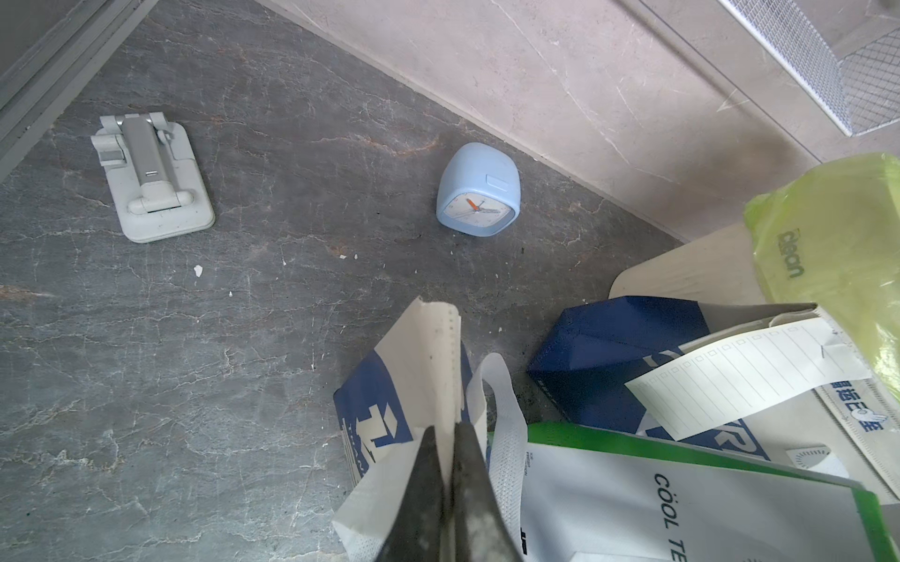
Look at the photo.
**Question:** the light blue clock broader than 8 inches
(Y/N)
**Answer:** N

**Question:** Who's farther from the camera here, the light blue clock or the torn-edged receipt?
**Answer:** the light blue clock

